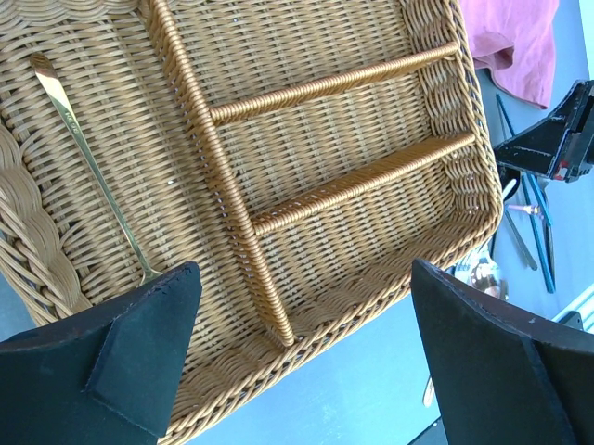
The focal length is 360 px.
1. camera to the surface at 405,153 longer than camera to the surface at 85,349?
Yes
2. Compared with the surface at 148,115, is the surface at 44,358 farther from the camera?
No
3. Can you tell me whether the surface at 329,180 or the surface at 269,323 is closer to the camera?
The surface at 269,323
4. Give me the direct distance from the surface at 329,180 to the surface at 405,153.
85mm
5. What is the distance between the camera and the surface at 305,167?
328mm
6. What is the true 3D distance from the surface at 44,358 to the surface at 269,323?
230mm
